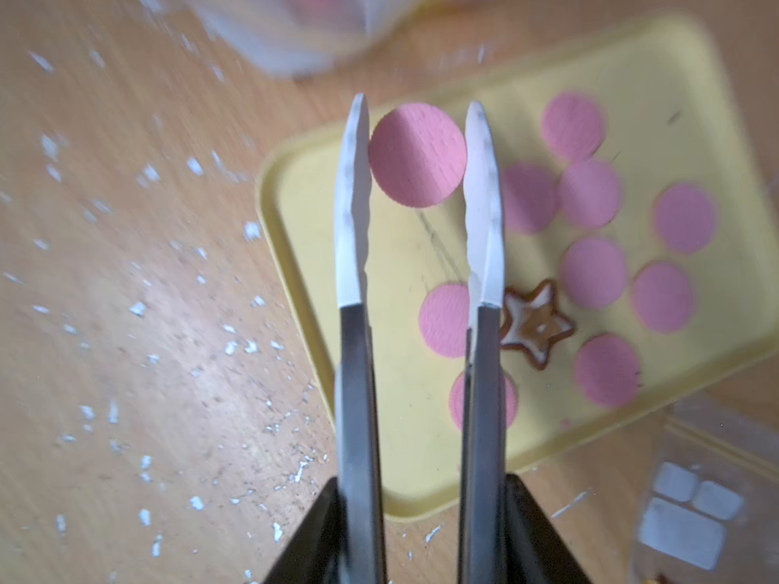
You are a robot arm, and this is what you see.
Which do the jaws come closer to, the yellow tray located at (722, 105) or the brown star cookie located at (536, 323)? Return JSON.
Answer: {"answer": "brown star cookie"}
